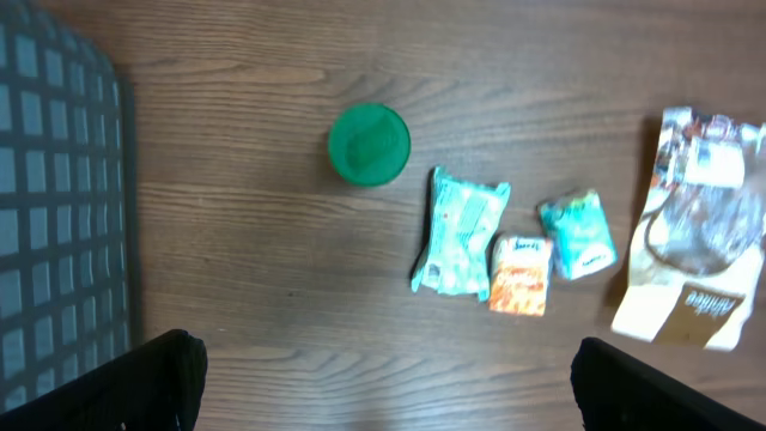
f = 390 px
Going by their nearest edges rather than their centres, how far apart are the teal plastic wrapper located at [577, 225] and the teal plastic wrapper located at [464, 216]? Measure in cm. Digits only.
3.9

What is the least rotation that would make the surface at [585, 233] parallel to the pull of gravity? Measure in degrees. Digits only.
87

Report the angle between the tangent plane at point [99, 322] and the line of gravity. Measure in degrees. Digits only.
7

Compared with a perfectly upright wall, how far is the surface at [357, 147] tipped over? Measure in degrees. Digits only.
86

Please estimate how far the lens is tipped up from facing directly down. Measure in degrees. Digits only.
4

